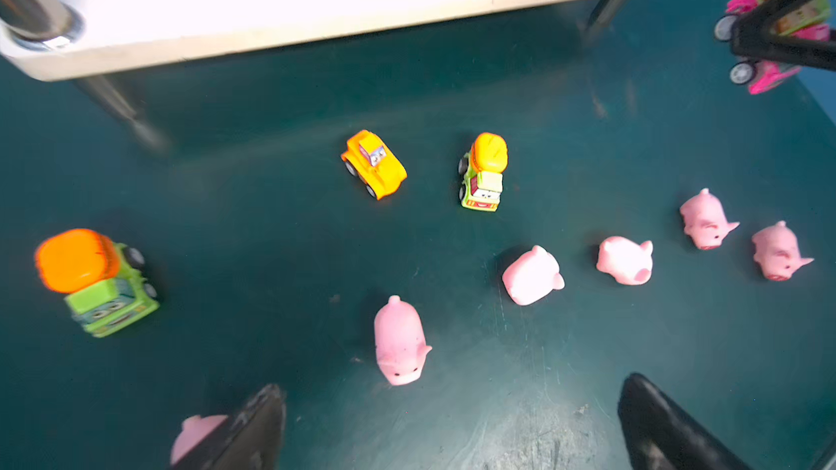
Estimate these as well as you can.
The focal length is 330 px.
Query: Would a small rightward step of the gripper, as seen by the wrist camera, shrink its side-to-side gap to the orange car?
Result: No
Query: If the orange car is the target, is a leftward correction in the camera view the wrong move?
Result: No
